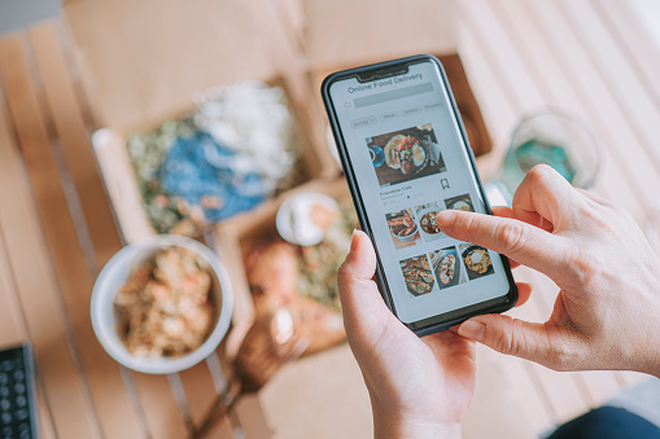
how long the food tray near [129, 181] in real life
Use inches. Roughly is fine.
approx. 7 inches
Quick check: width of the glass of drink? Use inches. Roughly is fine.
approx. 3 inches
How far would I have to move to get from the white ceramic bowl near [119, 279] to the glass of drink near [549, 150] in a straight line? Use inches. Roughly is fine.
approx. 14 inches
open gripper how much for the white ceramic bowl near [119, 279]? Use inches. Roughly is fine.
approx. 4 inches
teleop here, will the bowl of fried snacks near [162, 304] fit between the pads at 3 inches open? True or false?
false
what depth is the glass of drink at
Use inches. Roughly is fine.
approx. 18 inches
